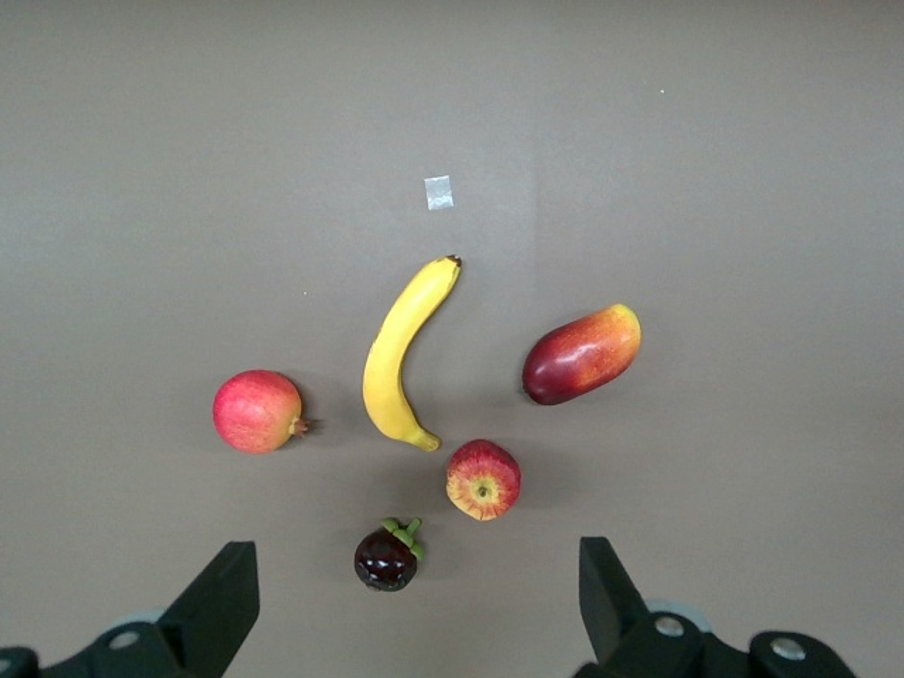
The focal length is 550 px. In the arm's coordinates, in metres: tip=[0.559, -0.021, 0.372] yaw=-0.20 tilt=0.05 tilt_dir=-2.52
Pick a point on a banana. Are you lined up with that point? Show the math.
Banana: pixel (387, 406)
Going straight down, the gripper lands at: (458, 361)
Offset right in the image ≈ -0.065 m
Offset up in the image ≈ -0.036 m
Image right, in the arm's axes = (cos(yaw), sin(yaw)) = (cos(-0.20), sin(-0.20)) = (0.980, -0.199)
Image up, in the arm's axes = (-sin(yaw), cos(yaw)) = (0.199, 0.980)
Move = offset right × image right + offset up × image up = -0.065 × (0.980, -0.199) + (-0.036) × (0.199, 0.980) = (-0.071, -0.022) m
Goal = tip + move = (0.559, -0.021) + (-0.071, -0.022) = (0.488, -0.043) m
Length of the move = √((-0.071)² + (-0.022)²) = 0.074 m
Lined up (within 0.02 m)? 0.074 ≥ 0.02, so no
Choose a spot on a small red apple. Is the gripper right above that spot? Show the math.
Small red apple: pixel (482, 472)
Going straight down, the gripper lands at: (458, 361)
Offset right in the image ≈ 0.022 m
Offset up in the image ≈ -0.089 m
Image right, in the arm's axes = (cos(yaw), sin(yaw)) = (cos(-0.20), sin(-0.20)) = (0.980, -0.199)
Image up, in the arm's axes = (-sin(yaw), cos(yaw)) = (0.199, 0.980)
Move = offset right × image right + offset up × image up = 0.022 × (0.980, -0.199) + (-0.089) × (0.199, 0.980) = (0.004, -0.092) m
Goal = tip + move = (0.559, -0.021) + (0.004, -0.092) = (0.563, -0.113) m
Length of the move = √(0.004² + (-0.092)²) = 0.092 m
Lined up (within 0.02 m)? 0.092 ≥ 0.02, so no
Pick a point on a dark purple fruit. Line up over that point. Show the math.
Dark purple fruit: pixel (387, 554)
Going straight down, the gripper lands at: (458, 361)
Offset right in the image ≈ -0.068 m
Offset up in the image ≈ -0.175 m
Image right, in the arm's axes = (cos(yaw), sin(yaw)) = (cos(-0.20), sin(-0.20)) = (0.980, -0.199)
Image up, in the arm's axes = (-sin(yaw), cos(yaw)) = (0.199, 0.980)
Move = offset right × image right + offset up × image up = -0.068 × (0.980, -0.199) + (-0.175) × (0.199, 0.980) = (-0.101, -0.158) m
Goal = tip + move = (0.559, -0.021) + (-0.101, -0.158) = (0.458, -0.179) m
Length of the move = √((-0.101)² + (-0.158)²) = 0.188 m
Already lined up (within 0.02 m)? 0.188 ≥ 0.02, so no
